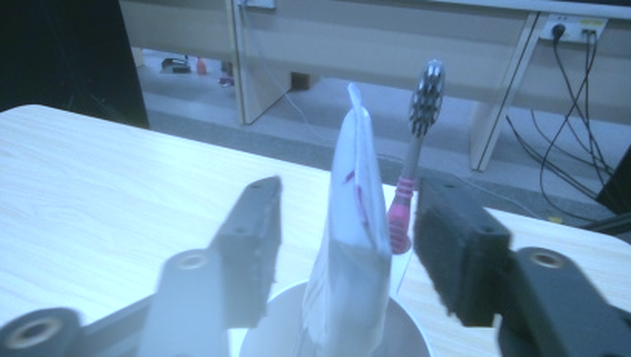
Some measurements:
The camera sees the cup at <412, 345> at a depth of 136 millimetres.
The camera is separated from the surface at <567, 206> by 1374 millimetres.
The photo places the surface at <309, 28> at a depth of 1429 millimetres.
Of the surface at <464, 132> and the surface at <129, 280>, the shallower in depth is the surface at <129, 280>.
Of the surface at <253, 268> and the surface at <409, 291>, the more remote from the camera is the surface at <409, 291>.
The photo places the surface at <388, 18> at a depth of 1310 millimetres.
